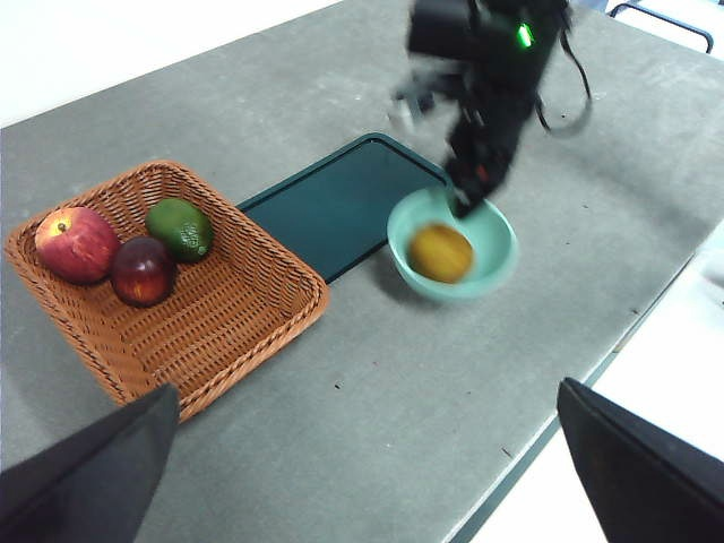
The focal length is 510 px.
Looking through the camera, the dark purple-red fruit is about 0.484 m away.
The lateral move that lines the hand up with the dark purple-red fruit is 0.215 m left.
